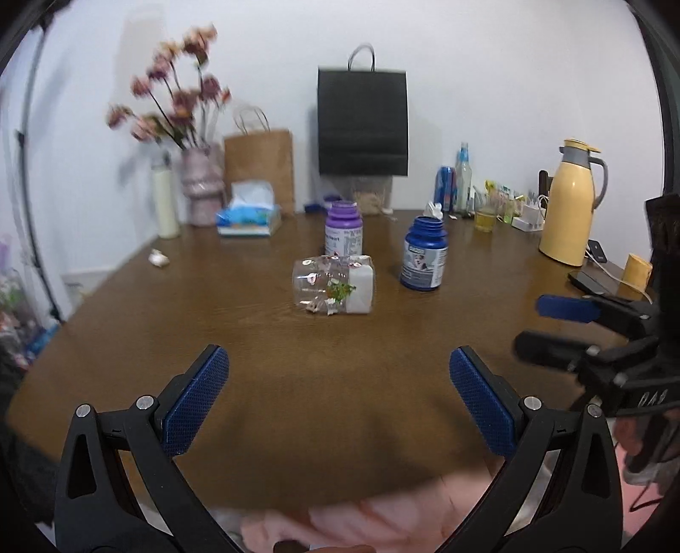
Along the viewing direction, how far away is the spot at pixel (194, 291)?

344 mm

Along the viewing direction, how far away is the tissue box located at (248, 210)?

568 mm

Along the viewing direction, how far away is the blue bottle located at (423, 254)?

335 mm

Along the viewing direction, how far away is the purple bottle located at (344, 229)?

403 mm

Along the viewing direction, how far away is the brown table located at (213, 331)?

267 mm

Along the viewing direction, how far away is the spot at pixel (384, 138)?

636 mm

